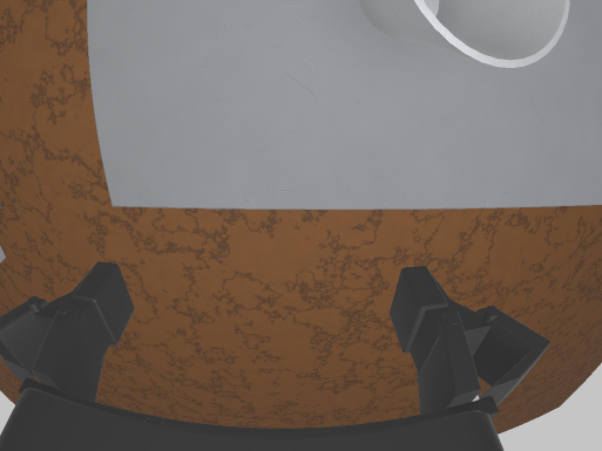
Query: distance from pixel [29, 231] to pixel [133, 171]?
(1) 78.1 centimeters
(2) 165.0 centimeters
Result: (2)
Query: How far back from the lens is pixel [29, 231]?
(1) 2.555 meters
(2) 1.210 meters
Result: (2)
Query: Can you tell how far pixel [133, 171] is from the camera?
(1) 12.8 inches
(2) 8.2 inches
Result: (2)
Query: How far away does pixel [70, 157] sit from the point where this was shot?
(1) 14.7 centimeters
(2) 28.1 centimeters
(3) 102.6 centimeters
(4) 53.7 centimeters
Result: (3)
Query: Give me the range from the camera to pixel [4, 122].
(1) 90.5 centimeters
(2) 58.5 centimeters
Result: (1)
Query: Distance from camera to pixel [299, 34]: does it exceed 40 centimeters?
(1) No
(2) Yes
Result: (1)
